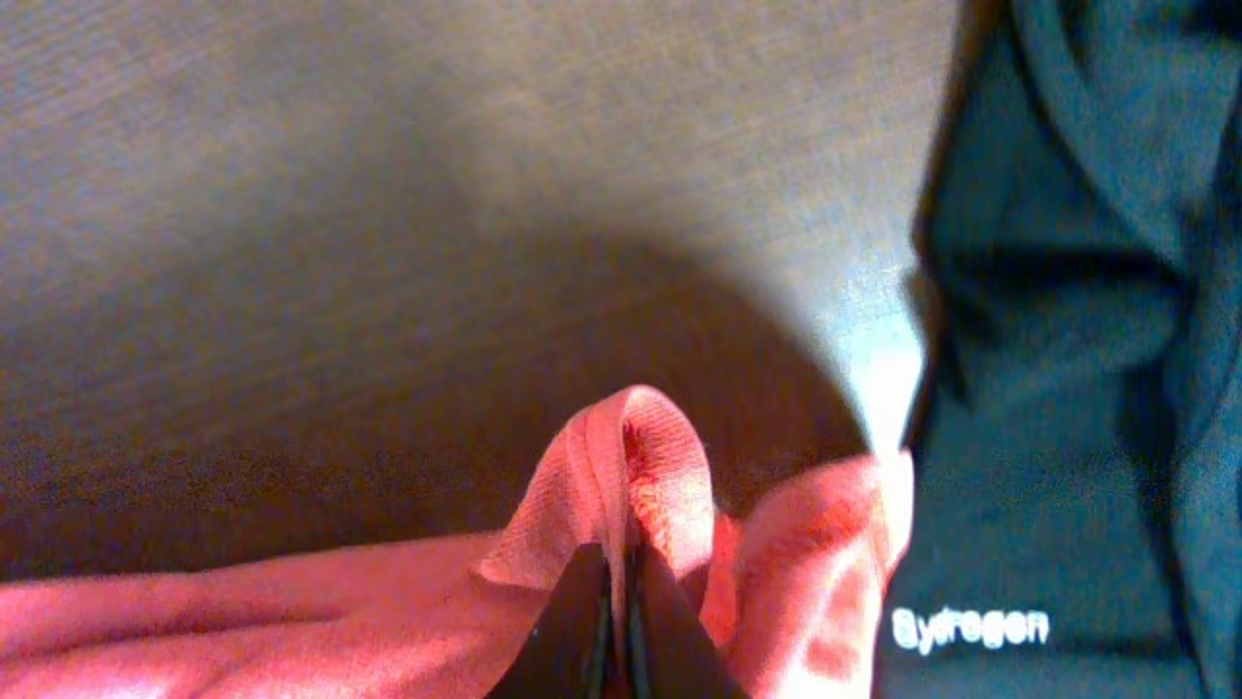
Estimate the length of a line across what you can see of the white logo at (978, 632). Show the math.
Actual span: about 4.8 cm
Opposite edges: (893, 632), (1048, 632)
Span in pixels = 1048 - 893 = 155 px
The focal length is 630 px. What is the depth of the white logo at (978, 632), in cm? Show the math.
Depth = focal length * actual span / span in pixels = 630 * 4.8 / 155 = 19.5 cm
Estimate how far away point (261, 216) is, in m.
0.170
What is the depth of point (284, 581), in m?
0.201
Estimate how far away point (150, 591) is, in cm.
20.6
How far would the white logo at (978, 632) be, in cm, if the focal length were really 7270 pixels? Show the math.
Depth = focal length * actual span / span in pixels = 7270 * 4.8 / 155 = 225.1 cm
